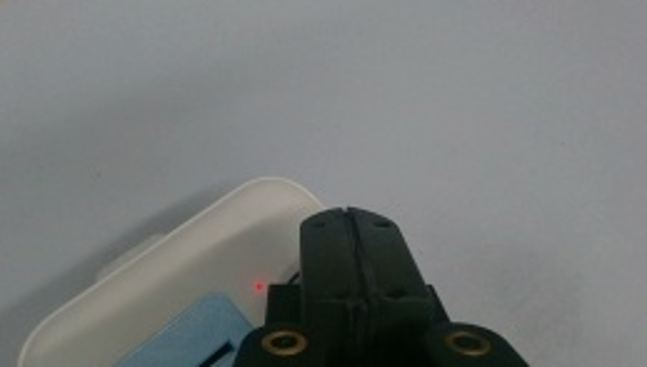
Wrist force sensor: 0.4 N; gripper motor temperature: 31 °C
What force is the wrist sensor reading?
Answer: 0.4 N
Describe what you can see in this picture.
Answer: A black gripper with its jaws closed is over a whitish, round-cornered container with a flat blue item in it, on a plain pale grey surface.
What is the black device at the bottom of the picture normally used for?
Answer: It is a gripper, used for grasping and holding objects.
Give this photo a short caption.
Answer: Gripper above a pale container
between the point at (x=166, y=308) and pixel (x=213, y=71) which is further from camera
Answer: pixel (x=213, y=71)
